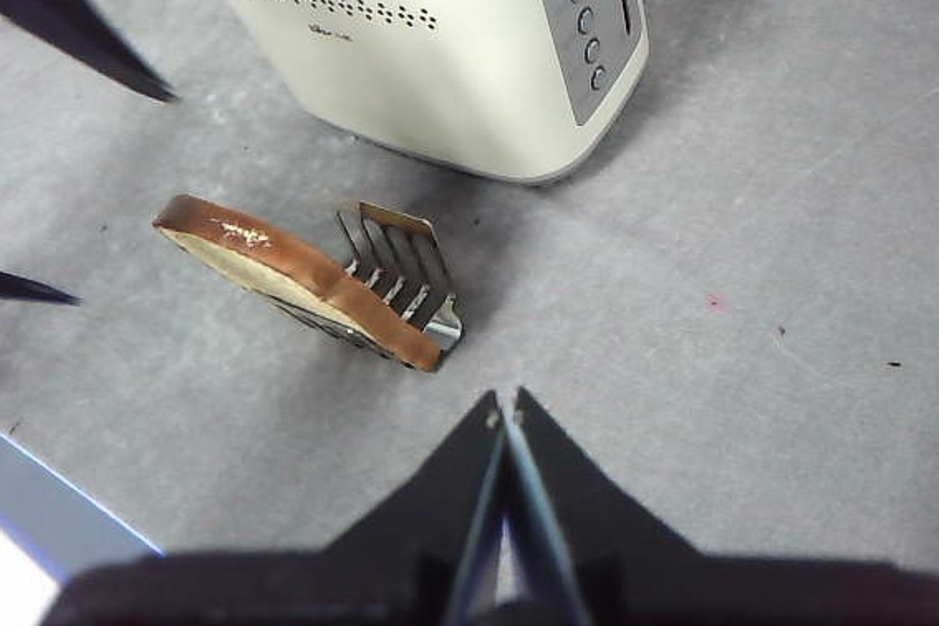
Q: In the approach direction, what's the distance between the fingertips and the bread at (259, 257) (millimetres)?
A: Approx. 176 mm.
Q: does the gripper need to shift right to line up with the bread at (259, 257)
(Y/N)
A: N.
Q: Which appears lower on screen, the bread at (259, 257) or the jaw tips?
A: In the image, the jaw tips appear lower than the bread at (259, 257).
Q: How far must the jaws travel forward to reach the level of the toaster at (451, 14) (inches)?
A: That'd be 10 in.
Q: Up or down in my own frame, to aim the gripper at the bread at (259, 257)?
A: Move the gripper down.
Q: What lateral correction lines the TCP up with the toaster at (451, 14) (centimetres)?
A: Estimate: 3 cm to the left.
